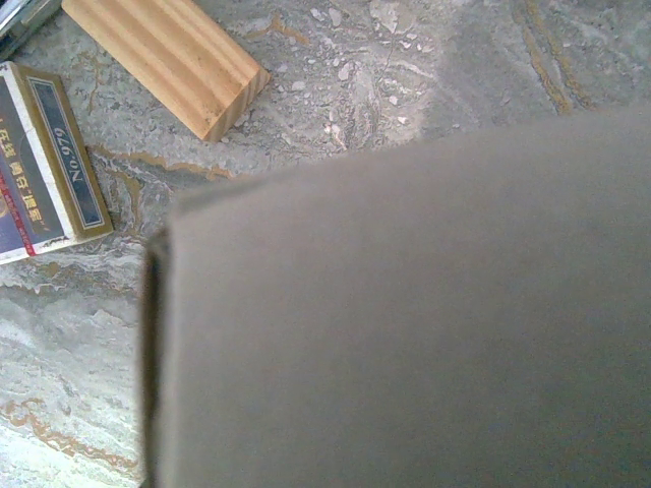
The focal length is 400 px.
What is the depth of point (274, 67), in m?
0.132
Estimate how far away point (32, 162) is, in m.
0.129
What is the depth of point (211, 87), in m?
0.121
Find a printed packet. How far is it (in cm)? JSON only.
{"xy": [46, 163], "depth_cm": 12.8}
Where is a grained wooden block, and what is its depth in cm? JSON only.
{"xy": [168, 56], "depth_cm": 12.1}
